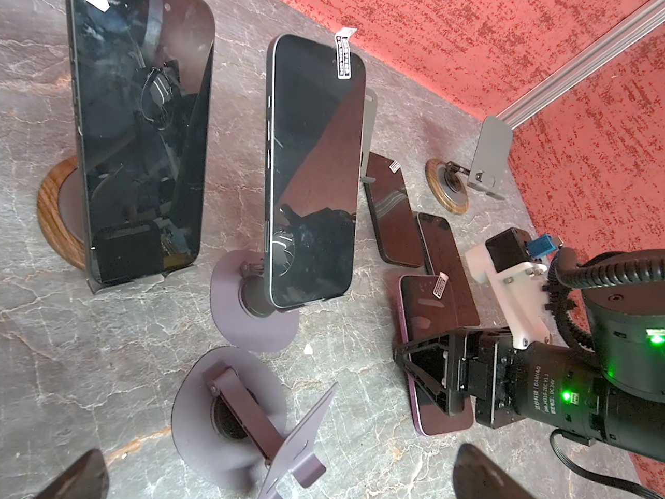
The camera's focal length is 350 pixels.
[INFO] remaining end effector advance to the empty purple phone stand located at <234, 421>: 4 in
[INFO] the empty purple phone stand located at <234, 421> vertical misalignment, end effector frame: down by 4 in
